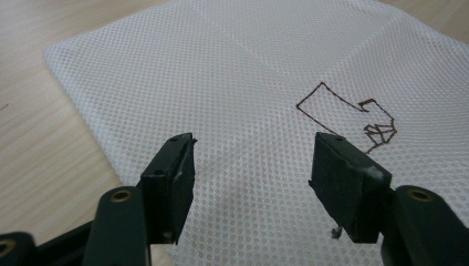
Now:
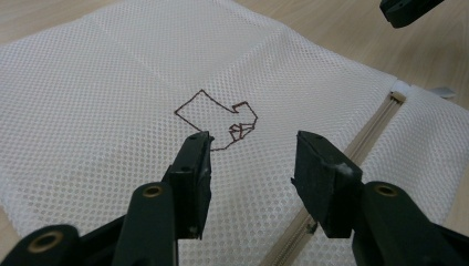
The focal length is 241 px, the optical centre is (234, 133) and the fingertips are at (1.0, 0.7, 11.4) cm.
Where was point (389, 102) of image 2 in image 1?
out of view
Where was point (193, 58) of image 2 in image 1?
[303, 46]
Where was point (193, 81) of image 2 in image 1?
[309, 72]
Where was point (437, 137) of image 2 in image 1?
out of view
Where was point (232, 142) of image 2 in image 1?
[375, 146]
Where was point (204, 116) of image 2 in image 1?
[330, 113]
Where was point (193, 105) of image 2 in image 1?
[314, 100]
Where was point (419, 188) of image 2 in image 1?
out of view
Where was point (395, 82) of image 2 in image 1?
out of view
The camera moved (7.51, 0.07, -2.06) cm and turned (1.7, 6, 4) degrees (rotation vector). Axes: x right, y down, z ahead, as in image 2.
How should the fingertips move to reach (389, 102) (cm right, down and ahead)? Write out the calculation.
In image 1: out of view, so can't triangulate
Estimated depth ≈ 21.3 cm
Right of the camera ≈ 13.9 cm
Down from the camera ≈ -2.7 cm
Offset = (right, down, depth) - fingertips = (13.9, -2.7, 21.3) - (1.0, 0.7, 11.4) = (12.9, -3.4, 9.9) cm
If I closed now, would that point be between the fingertips? no
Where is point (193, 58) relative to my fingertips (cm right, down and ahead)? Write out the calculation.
In image 1: (303, 46)
Lens distortion: small
Corrected for the turn = (303, 46) rotated by (-1.7, -6, -4) degrees = (270, 52)
Shift in x = 270 - 193 = 77 px
Pixels from centre = 270 - 234 = 36 px
Depth = (focal length * move right - pixels from centre * move ahead) / shift = (241 * 7.51 - 36 * (-2.06)) / 77 = (1809.91 - (-74.16)) / 77 = 1884.07 / 77 = 24.5 cm
Right of the camera = (x - centre x) * depth / focal length = (193 - 234) * 24.5 / 241 = -4.2 cm
Down from the camera = (y - centre y) * depth / focal length = (58 - 133) * 24.5 / 241 = -7.6 cm
Offset = (right, down, depth) - fingertips = (-4.2, -7.6, 24.5) - (1.0, 0.7, 11.4) = (-5.2, -8.3, 13.1) cm
If I closed now, would that point be between the fingertips? no
